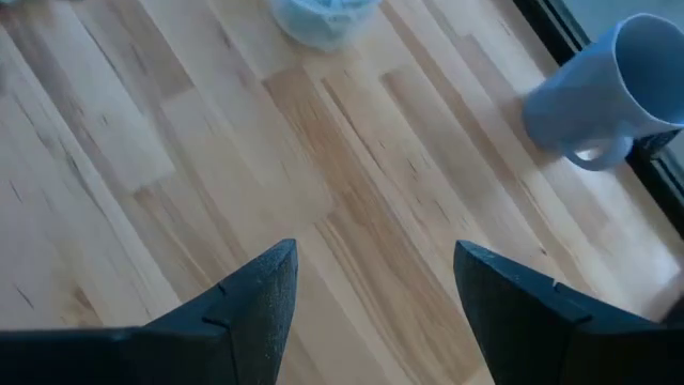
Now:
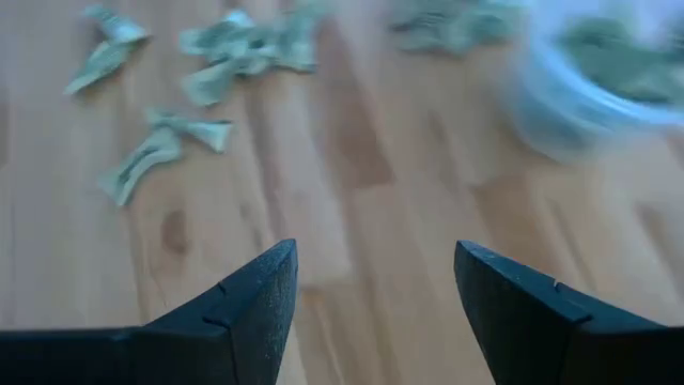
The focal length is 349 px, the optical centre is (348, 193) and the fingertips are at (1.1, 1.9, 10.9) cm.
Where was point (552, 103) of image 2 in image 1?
[301, 0]
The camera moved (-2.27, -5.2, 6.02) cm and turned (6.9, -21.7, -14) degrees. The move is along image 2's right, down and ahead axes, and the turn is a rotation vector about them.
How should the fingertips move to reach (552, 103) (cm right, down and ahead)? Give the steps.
In image 1: (301, 0)
Lens distortion: small
Without the rotation = (301, 0) rotated by (-6.9, 21.7, 14) degrees = (476, 55)
Shift in x = 476 - 552 = -76 px
Pixels from centre = 476 - 348 = 128 px
Depth = (focal length × move right - pixels from centre × move ahead) / shift = (349 × (-2.27) - 128 × 6.02) / (-76) = (-792.23 - 770.56) / (-76) = -1562.79 / (-76) = 20.6 cm
Right of the camera ≈ 12.2 cm
Down from the camera ≈ -5.4 cm
Offset = (right, down, depth) - fingertips = (12.2, -5.4, 20.6) - (1.1, 1.9, 10.9) = (11.1, -7.3, 9.7) cm
Between the fingers? no
